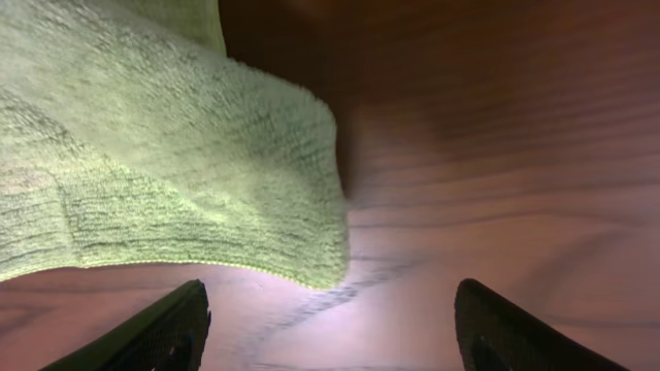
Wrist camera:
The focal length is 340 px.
Query: Is the green cloth at 168,165 beyond where the jaws end up after a 6 centimetres advance along their pointing direction?
Result: no
Query: In the gripper's own coordinates, how far up or down is the green cloth at 168,165 from its approach axis?
Result: up 3.1 centimetres
Query: distance left right from fingers to the green cloth at 168,165?
Result: left 5.2 centimetres
